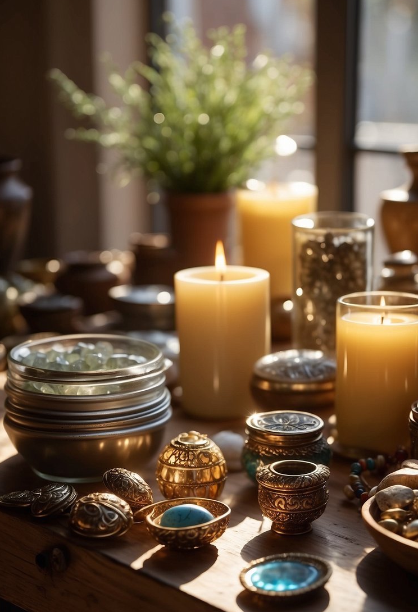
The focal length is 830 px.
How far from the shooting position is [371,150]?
156cm

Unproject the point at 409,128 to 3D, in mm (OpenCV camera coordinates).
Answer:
(399, -353, 1654)

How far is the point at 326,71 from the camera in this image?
1.55 meters

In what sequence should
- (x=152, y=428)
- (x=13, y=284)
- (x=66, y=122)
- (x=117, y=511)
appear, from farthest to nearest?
(x=66, y=122), (x=13, y=284), (x=152, y=428), (x=117, y=511)

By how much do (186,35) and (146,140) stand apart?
0.67 feet

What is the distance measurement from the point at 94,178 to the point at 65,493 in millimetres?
1297

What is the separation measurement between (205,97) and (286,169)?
23.4 inches

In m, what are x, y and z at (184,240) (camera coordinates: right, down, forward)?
(-0.04, -0.12, 1.46)

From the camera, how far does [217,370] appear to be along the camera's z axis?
1011 millimetres

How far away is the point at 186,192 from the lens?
4.85 feet

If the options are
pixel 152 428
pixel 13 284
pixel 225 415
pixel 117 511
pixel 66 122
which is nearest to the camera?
pixel 117 511

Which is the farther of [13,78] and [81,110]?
[13,78]

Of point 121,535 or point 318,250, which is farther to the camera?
point 318,250

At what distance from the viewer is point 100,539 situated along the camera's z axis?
717mm

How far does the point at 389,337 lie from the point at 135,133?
0.80m

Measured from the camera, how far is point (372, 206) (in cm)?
170

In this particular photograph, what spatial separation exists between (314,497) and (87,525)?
0.63 feet

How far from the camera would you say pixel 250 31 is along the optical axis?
2.27 m

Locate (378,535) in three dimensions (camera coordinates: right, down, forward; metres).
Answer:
(0.13, 0.17, 0.63)

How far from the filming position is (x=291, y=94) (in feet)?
4.74

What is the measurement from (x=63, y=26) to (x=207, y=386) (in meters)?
1.16

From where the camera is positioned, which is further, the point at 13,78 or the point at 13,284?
the point at 13,78

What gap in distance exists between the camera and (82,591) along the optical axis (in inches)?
28.0
